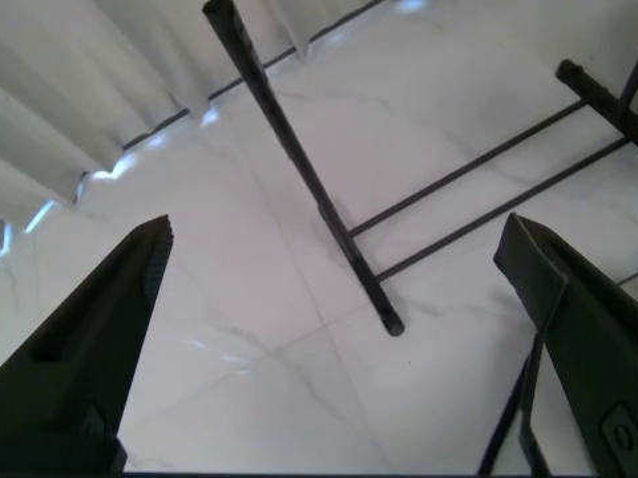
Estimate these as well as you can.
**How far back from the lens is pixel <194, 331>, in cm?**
The camera is 109.2 cm from pixel <194, 331>.

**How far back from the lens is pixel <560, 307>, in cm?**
The camera is 17.9 cm from pixel <560, 307>.

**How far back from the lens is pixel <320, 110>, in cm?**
The camera is 129.8 cm from pixel <320, 110>.

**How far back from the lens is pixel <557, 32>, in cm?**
The camera is 119.6 cm from pixel <557, 32>.

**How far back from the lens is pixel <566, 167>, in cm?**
The camera is 102.9 cm from pixel <566, 167>.

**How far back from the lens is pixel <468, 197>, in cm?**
The camera is 106.5 cm from pixel <468, 197>.

